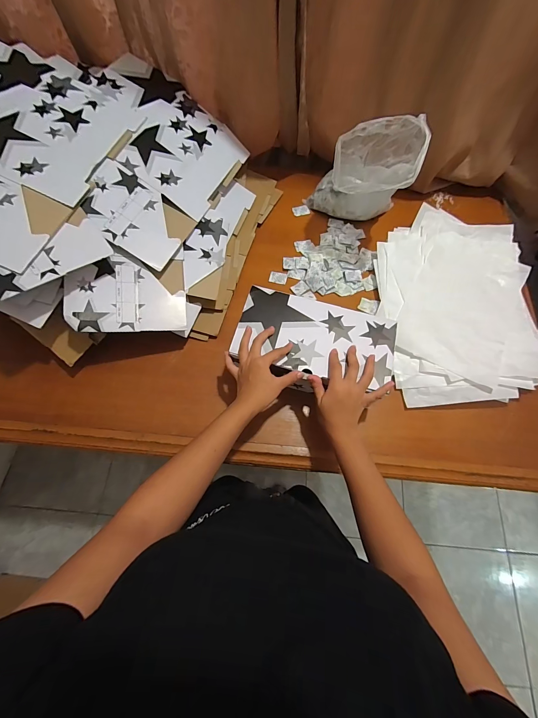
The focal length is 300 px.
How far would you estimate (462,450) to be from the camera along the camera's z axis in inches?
22.87

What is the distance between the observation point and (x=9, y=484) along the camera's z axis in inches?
48.66

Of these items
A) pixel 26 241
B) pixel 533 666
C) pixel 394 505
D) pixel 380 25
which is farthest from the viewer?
pixel 533 666

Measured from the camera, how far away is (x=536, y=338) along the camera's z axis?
2.043ft

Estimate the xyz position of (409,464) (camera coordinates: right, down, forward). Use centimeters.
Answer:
(26.3, 19.8, 56.6)

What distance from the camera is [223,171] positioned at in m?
0.678

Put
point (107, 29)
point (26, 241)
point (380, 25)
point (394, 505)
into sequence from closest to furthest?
point (394, 505) → point (26, 241) → point (380, 25) → point (107, 29)

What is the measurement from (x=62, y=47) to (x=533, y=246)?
7.219ft

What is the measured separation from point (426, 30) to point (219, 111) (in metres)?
0.451

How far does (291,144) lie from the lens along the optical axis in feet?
2.504

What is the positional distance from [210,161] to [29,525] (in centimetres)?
148.8

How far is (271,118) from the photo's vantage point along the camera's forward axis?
0.713m

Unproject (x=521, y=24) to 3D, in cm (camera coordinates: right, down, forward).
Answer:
(43.9, -58.0, 52.4)

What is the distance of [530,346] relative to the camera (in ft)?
2.003

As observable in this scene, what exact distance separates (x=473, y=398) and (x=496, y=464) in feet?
0.416

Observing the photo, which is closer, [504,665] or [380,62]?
[380,62]

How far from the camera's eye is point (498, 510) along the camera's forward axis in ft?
4.111

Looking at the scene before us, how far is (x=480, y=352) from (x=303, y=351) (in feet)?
1.257

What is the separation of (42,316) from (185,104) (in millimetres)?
549

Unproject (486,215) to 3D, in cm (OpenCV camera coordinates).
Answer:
(59.2, -39.2, 82.2)

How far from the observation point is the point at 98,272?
54.3 centimetres

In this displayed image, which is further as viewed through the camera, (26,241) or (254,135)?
(254,135)

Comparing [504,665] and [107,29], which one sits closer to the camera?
[107,29]
